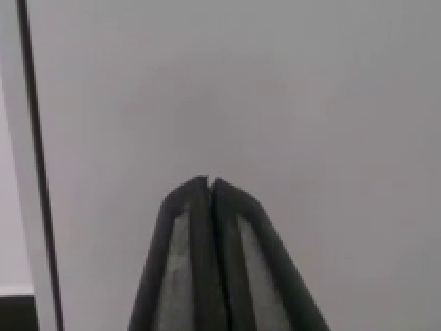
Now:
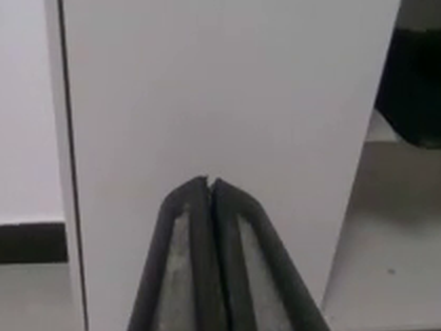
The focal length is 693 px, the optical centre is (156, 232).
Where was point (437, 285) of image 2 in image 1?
out of view
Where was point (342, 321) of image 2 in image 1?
out of view
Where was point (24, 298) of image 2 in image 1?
out of view
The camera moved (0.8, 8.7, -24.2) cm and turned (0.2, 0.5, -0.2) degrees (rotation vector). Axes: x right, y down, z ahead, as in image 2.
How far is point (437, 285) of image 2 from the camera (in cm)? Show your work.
Match in image 1: out of view, so can't triangulate
Depth ≈ 85.1 cm
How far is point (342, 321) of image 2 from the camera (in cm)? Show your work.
Match in image 1: out of view, so can't triangulate
Depth ≈ 80.7 cm
